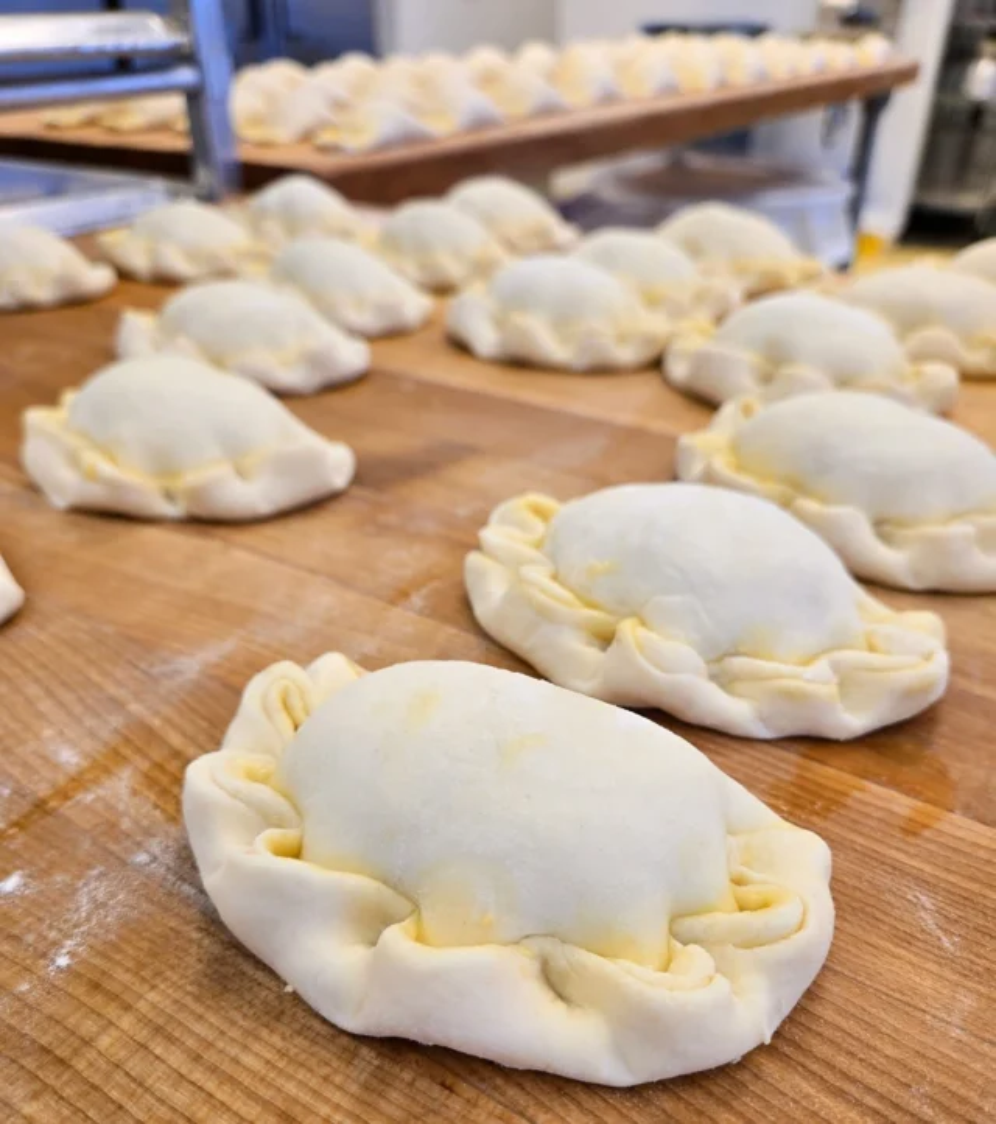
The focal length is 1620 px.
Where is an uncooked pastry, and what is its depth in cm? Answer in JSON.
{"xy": [506, 871], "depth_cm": 31.9}
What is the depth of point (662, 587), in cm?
36.0
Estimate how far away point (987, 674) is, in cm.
36.7
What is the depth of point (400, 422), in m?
0.439
